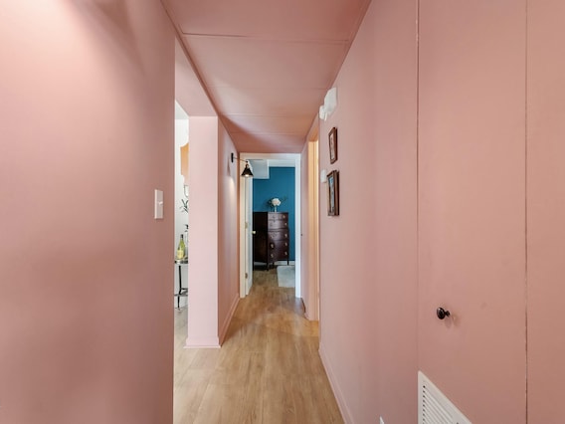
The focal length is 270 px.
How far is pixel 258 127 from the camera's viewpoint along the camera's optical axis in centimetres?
312

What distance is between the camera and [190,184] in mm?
2698

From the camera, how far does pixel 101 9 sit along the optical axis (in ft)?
2.70

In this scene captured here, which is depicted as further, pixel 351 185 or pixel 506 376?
pixel 351 185

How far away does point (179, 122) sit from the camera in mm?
4071

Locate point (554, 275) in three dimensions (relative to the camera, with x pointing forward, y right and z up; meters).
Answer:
(0.45, 0.45, -0.11)

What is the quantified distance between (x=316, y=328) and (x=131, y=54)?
3005 millimetres

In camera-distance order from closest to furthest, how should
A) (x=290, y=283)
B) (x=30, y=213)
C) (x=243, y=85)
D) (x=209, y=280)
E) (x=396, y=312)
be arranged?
(x=30, y=213), (x=396, y=312), (x=243, y=85), (x=209, y=280), (x=290, y=283)

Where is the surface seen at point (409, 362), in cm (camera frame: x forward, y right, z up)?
(93, 44, -52)

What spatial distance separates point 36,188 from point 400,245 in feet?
3.46

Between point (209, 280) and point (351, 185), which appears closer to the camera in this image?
point (351, 185)

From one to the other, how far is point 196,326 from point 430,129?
2638mm

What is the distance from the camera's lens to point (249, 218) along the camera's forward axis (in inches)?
185

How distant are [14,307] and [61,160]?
0.34m

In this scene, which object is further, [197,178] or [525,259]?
[197,178]

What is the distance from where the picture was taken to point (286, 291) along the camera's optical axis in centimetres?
466

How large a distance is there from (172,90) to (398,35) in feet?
3.55

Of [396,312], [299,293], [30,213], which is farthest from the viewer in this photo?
[299,293]

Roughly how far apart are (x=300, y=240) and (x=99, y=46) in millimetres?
3572

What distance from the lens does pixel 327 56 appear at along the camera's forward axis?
173 cm

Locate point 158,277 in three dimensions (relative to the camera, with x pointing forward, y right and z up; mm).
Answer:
(1250, -561, -296)

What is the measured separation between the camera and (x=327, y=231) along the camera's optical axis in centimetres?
220

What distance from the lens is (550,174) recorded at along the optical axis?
45cm
